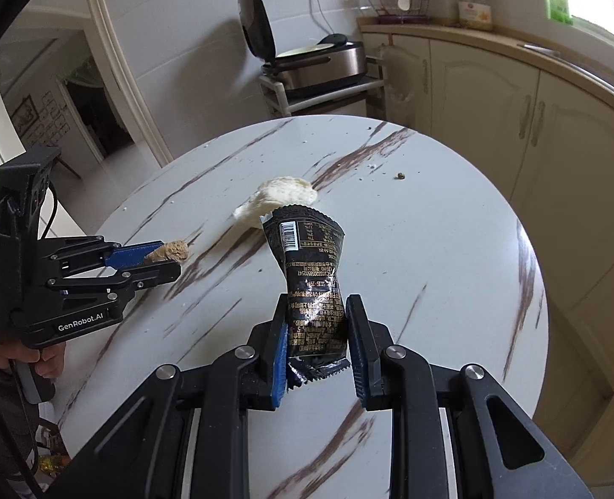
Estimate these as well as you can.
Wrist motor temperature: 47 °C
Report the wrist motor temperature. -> The wrist motor temperature is 47 °C.
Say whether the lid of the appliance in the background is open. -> Yes, the appliance's lid is raised open.
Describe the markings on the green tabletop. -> Brown streaks, but the tabletop is white.
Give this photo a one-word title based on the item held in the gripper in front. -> Wrapper
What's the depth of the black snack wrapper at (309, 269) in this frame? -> About 117 mm.
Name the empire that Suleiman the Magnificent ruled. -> The Ottoman Empire
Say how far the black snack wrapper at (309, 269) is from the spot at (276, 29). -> About 1108 mm.
